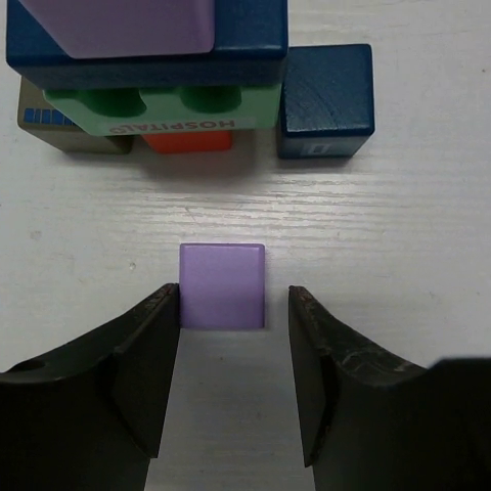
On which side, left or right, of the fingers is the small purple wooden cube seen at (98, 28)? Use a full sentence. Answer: From the hand's current position, the small purple wooden cube seen at (98, 28) is to the left.
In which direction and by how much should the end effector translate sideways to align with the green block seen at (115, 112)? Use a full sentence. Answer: The left/right displacement of the green block seen at (115, 112) relative to the tool tip is 0.031 metres left.
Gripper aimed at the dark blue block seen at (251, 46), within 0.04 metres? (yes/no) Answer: No
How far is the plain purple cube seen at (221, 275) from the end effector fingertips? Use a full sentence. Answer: The plain purple cube seen at (221, 275) sits 0.011 metres from the gripper's fingertips.
